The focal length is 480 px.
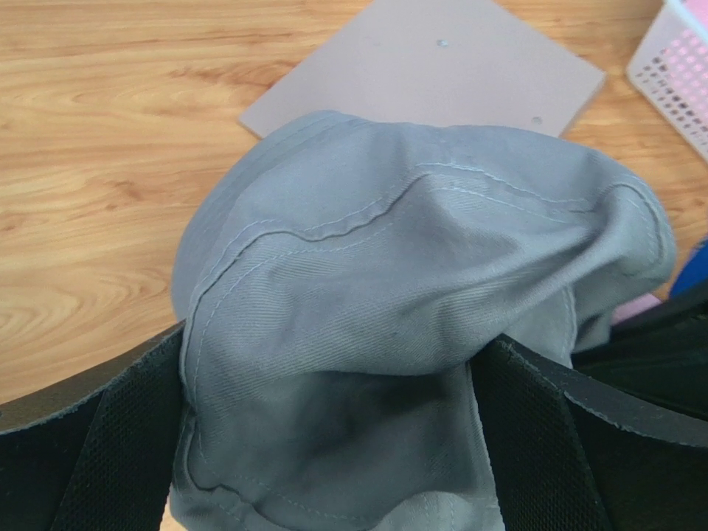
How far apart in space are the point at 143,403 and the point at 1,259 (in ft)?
1.086

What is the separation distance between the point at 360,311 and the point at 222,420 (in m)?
0.048

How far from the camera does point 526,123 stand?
0.471 metres

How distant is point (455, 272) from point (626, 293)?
0.068 metres

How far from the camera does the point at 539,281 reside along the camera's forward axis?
4.98 inches

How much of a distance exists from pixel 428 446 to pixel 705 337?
0.092m

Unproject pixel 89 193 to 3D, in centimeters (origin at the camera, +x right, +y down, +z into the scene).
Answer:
(-21.3, -5.8, 37.7)

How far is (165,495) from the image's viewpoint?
11.6 cm

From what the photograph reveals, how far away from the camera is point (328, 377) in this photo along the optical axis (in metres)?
0.130

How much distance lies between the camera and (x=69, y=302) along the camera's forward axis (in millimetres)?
349

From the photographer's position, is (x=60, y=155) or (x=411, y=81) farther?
(x=411, y=81)

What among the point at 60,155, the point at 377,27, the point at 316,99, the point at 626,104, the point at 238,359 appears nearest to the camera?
the point at 238,359

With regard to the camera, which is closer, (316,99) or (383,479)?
(383,479)

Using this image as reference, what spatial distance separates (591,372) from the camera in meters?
0.170

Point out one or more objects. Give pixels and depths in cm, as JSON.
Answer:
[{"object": "flat grey-brown board", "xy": [434, 66], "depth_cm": 48.1}]

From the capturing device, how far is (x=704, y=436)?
2.57 inches

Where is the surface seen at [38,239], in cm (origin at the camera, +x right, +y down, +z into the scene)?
(-24.3, -2.0, 35.8)

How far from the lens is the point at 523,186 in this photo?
0.141 metres
